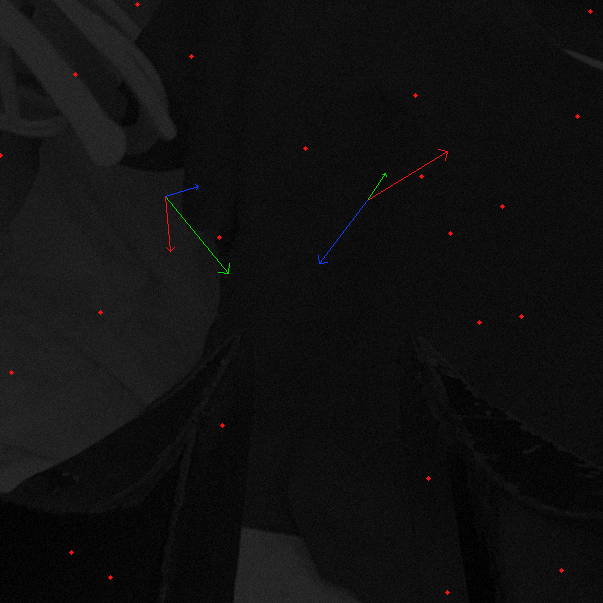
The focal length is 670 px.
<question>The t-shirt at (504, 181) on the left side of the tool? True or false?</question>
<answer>false</answer>
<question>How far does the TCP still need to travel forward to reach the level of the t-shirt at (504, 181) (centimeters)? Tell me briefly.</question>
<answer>Roughly 20.1 cm ahead of the tips.</answer>
